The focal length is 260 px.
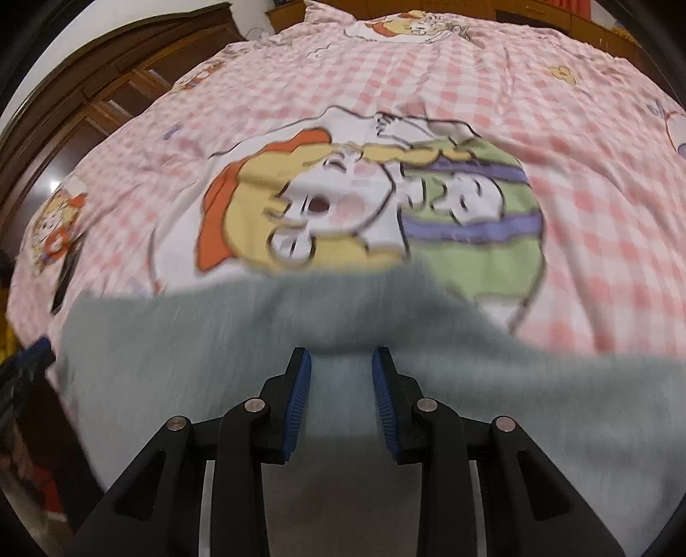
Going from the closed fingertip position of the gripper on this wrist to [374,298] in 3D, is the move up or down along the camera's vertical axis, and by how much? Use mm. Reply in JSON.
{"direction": "up", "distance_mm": 32}

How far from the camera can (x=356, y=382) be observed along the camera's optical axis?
10.7cm

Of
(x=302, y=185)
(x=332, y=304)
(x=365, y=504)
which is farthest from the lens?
(x=302, y=185)

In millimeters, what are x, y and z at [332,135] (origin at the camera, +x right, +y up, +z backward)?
(-11, 154, -233)

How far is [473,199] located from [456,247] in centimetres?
3.9

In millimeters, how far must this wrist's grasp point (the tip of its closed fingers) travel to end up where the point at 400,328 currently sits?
35

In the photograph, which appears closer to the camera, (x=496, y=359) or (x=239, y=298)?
(x=496, y=359)

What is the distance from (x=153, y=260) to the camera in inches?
7.32

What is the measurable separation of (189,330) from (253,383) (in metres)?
0.052

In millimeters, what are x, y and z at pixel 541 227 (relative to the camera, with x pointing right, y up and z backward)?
(120, 37, -124)

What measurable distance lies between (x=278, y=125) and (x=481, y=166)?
0.239m

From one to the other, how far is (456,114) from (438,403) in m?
0.236

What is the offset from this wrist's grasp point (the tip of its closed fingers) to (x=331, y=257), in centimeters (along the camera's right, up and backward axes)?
(-0.8, 5.3, -1.4)

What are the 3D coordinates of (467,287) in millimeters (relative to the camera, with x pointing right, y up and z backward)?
(62, 0, -122)

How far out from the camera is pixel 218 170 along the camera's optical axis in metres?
0.238

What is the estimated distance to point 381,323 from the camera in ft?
0.371

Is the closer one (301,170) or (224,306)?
(224,306)

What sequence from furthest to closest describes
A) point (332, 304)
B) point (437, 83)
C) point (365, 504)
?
point (437, 83)
point (332, 304)
point (365, 504)

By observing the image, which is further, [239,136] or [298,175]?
[239,136]

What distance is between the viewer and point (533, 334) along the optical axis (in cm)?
10.4

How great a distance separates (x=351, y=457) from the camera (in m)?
0.091

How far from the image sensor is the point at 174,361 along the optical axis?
12.5 cm

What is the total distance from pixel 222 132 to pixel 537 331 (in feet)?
1.315

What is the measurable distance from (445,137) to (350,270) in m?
0.147

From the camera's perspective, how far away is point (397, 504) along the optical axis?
3.04 inches

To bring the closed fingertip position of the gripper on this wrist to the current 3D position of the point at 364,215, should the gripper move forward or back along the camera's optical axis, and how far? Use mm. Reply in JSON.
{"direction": "forward", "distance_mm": 21}

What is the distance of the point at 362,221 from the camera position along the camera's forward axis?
0.149 metres
